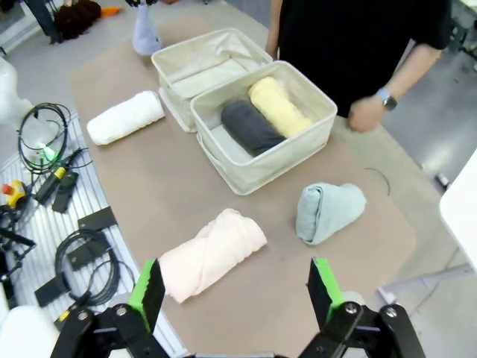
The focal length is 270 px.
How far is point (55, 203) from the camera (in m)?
0.772
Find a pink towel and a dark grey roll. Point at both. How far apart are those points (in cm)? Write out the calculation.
Pink towel: pixel (192, 266), depth ≈ 49.3 cm
Dark grey roll: pixel (242, 119), depth ≈ 63.0 cm
Gap across the image ≈ 32.4 cm
Depth gap = 63.0 - 49.3 = 13.7 cm
Total distance = √(gap across the image² + depth gap²) = √(32.4² + 13.7²) = 35.2 cm
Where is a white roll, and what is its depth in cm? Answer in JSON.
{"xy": [139, 111], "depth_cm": 66.7}
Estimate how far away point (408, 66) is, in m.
0.555
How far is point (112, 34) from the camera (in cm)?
244.5
